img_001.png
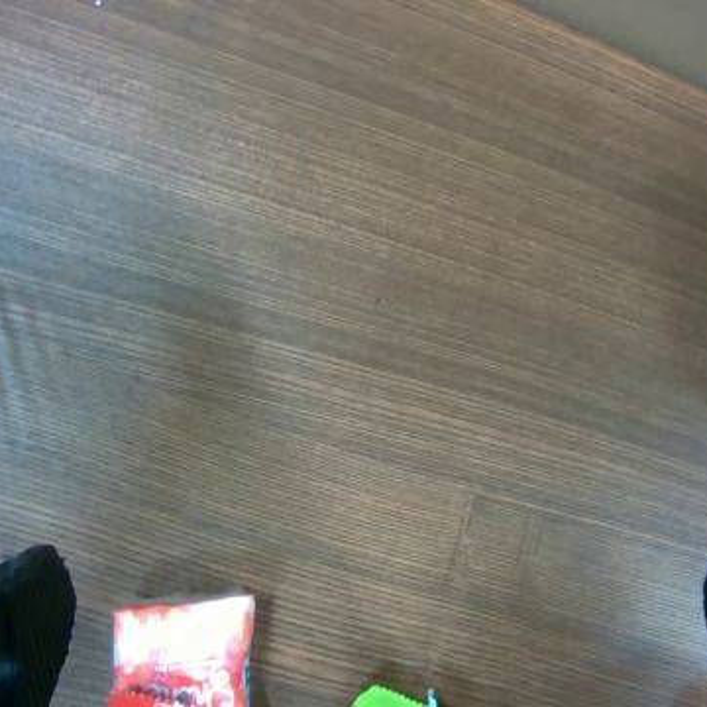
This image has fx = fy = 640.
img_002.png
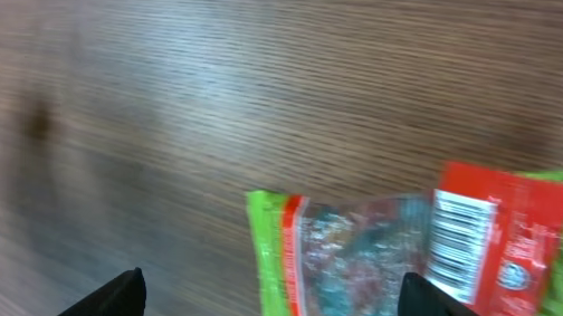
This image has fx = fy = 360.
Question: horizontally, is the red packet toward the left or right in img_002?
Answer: right

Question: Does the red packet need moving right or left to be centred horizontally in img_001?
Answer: right

